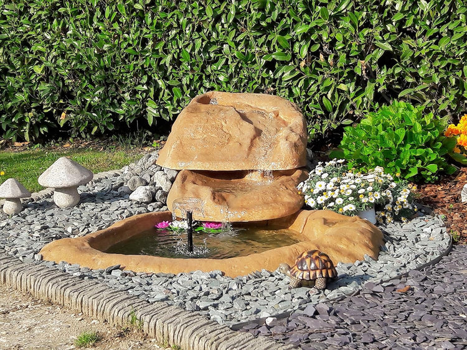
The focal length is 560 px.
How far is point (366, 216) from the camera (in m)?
5.500
